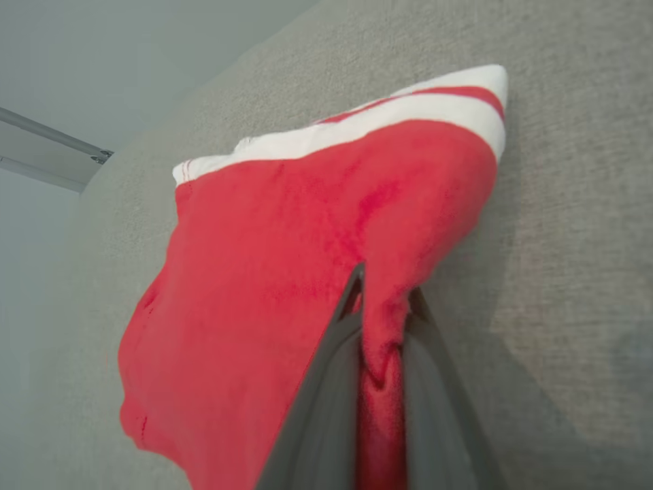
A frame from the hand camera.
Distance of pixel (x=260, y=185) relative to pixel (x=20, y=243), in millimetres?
Estimated: 1007 millimetres.

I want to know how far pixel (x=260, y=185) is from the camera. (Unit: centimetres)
Somewhere near 16.4 centimetres.

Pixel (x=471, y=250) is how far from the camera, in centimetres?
Pixel (x=471, y=250) sits about 11.5 centimetres away.

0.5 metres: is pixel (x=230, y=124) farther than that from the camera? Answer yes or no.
no

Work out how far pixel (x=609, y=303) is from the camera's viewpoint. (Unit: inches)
Roughly 3.4 inches from the viewpoint.

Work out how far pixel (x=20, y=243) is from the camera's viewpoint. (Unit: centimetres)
I'd say 88.1 centimetres.

